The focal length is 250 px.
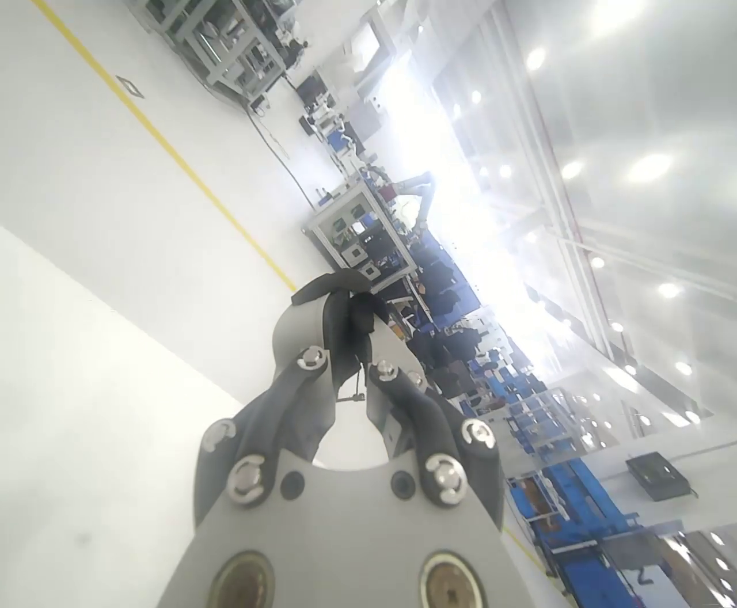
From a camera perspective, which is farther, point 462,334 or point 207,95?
point 462,334

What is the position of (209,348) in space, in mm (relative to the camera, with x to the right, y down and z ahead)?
(-683, 218, 1208)

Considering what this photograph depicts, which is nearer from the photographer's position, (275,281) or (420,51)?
(275,281)

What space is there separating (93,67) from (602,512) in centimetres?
869.1

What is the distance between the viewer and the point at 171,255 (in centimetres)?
130.2

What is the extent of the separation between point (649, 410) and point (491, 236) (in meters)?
5.87

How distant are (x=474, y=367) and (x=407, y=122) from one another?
6.71 metres

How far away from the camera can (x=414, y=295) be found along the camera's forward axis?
3.27m

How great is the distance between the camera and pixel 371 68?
22.029ft

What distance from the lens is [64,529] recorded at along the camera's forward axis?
20.6cm

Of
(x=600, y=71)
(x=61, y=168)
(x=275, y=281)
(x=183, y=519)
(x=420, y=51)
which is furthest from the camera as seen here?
(x=420, y=51)

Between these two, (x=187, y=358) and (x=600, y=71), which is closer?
(x=187, y=358)

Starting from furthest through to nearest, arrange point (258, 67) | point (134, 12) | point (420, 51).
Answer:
point (420, 51) → point (258, 67) → point (134, 12)

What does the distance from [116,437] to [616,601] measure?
8.13 m

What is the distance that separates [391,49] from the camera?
6.50 m

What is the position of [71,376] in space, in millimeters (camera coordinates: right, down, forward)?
(-283, 74, 257)

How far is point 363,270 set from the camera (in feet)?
10.83

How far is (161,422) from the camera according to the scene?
300mm

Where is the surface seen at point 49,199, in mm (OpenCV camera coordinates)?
(-1151, -388, 970)

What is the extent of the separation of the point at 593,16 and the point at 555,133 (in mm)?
1903

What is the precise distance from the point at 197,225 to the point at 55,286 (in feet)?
5.00

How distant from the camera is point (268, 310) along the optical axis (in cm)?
173.4

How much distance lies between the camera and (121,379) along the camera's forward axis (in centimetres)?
28.9
